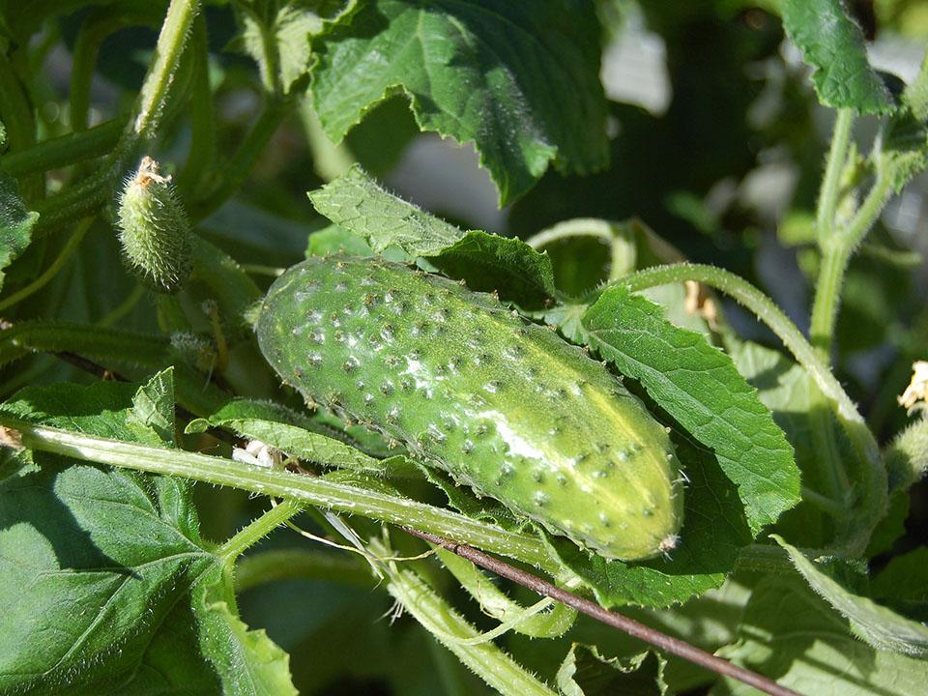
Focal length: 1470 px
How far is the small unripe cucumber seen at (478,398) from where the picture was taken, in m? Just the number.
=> 0.303
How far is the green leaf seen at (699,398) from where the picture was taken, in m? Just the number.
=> 0.315
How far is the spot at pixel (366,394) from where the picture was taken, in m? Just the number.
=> 0.315
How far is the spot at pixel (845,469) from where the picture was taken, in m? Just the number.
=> 0.378
